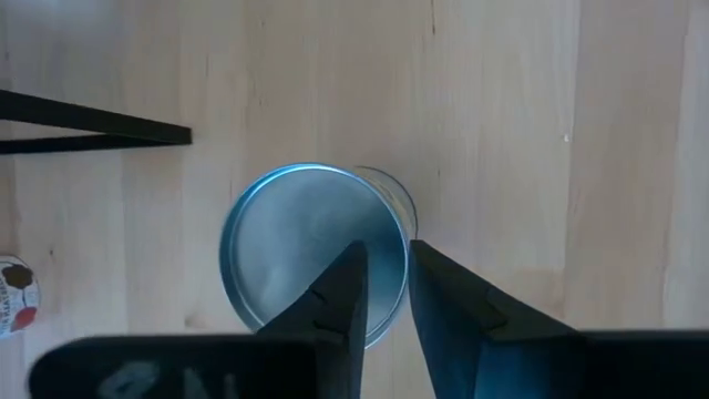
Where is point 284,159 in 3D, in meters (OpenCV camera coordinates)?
(-0.044, -0.023, 0.223)

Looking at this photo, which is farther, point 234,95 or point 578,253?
point 234,95

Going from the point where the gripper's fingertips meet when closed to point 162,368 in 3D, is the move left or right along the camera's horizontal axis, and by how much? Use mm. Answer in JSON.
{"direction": "left", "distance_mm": 29}

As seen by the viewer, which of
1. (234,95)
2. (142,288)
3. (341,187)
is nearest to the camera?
(341,187)

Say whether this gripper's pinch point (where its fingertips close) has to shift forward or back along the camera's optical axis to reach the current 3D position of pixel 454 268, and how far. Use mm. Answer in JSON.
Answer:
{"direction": "back", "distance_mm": 26}

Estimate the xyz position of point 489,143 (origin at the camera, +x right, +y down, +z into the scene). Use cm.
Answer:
(7.3, -2.8, 19.7)

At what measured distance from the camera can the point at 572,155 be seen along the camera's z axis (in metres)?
0.19

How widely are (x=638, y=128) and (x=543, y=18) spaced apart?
0.244 feet

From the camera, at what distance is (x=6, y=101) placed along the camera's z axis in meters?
0.13

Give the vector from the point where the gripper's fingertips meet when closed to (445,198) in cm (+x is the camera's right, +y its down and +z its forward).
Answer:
(4.0, -1.7, 9.4)

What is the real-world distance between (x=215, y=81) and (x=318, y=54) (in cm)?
7.1

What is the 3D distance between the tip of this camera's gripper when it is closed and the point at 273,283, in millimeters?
45

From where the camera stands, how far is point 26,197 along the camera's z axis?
271 mm

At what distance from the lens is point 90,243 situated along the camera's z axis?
259 mm

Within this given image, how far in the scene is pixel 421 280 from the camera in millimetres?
93

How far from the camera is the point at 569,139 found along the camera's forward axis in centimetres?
18.8

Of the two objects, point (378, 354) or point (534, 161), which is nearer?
point (534, 161)

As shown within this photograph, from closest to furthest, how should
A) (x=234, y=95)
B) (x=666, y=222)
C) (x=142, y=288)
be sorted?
1. (x=666, y=222)
2. (x=234, y=95)
3. (x=142, y=288)

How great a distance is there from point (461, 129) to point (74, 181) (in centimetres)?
27.2

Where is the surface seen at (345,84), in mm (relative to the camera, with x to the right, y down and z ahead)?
(-6, -65, 213)

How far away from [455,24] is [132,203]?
0.786 feet

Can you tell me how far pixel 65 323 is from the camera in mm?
268

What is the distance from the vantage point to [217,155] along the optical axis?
233mm

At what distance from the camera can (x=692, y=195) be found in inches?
6.96

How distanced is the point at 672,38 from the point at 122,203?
0.34 meters

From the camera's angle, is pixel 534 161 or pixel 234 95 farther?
pixel 234 95

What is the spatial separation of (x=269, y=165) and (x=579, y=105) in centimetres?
17.8
